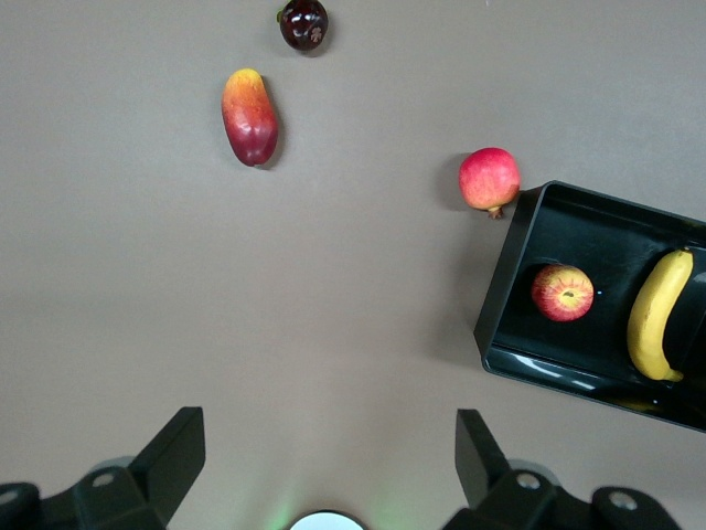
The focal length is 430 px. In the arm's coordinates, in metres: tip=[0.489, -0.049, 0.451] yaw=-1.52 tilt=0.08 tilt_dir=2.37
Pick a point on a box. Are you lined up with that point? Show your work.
Box: pixel (504, 289)
Where the gripper would land: (368, 267)
Error right in the image ≈ 0.171 m
Error up in the image ≈ -0.019 m
Image right, in the arm's axes = (cos(yaw), sin(yaw)) = (cos(-1.52), sin(-1.52)) = (0.051, -0.999)
Image up, in the arm's axes = (-sin(yaw), cos(yaw)) = (0.999, 0.051)
Move = error right × image right + error up × image up = 0.171 × (0.051, -0.999) + (-0.019) × (0.999, 0.051) = (-0.010, -0.172) m
Target = tip + move = (0.489, -0.049) + (-0.010, -0.172) = (0.479, -0.221) m
Distance to move = √((-0.010)² + (-0.172)²) = 0.172 m
Lined up (within 0.02 m)? 0.172 ≥ 0.02, so no
